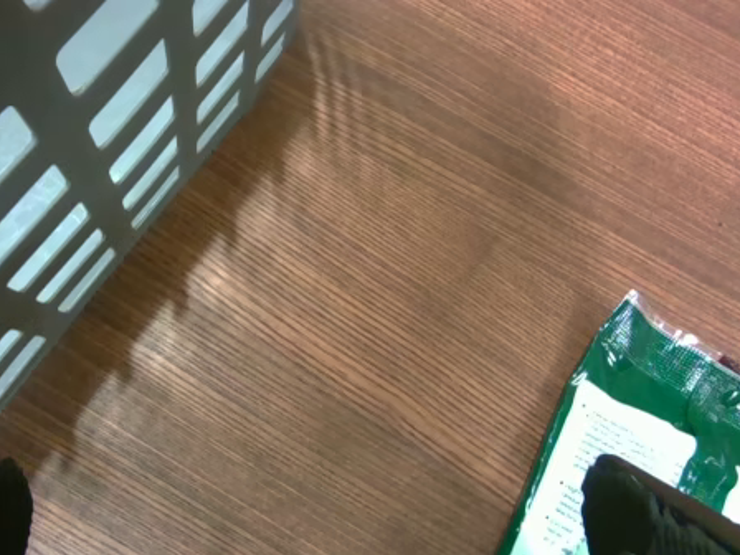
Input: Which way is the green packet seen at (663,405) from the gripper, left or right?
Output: Right
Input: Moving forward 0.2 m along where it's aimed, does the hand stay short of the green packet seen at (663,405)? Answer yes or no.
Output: No
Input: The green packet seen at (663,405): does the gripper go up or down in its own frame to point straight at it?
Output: Down
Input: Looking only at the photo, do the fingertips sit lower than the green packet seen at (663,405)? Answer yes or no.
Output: Yes
